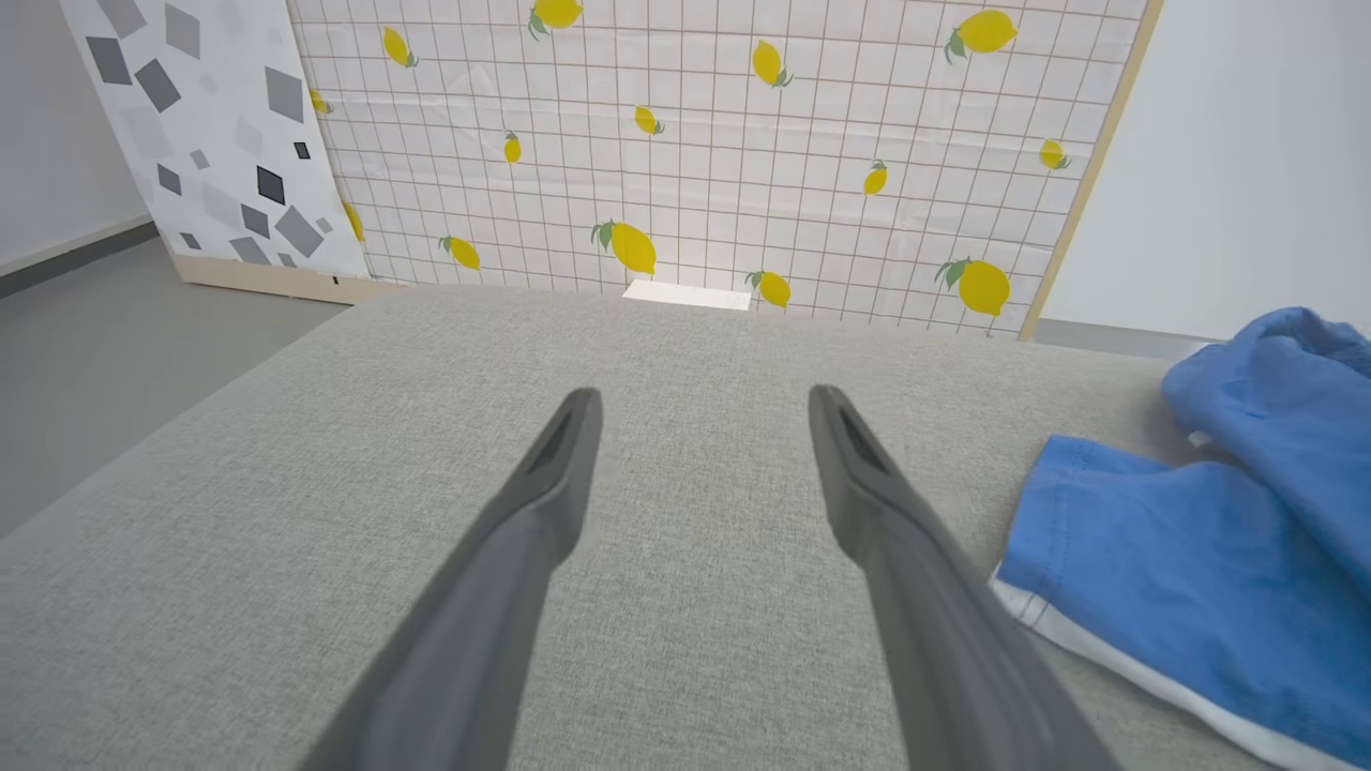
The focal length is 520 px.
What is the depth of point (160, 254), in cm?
141.7
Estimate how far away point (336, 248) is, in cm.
108.3
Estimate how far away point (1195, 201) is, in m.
0.853
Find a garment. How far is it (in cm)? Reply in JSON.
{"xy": [1200, 556], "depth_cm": 18.8}
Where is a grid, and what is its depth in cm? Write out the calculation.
Pixel: (695, 138)
Endpoints: (332, 169), (1097, 169)
Apparent size = 1097 − 332 = 765 px
Actual size ≈ 128.3 cm
Distance from the camera = focal length × actual size / apparent size = 520 × 128.3 / 765 = 87.2 cm
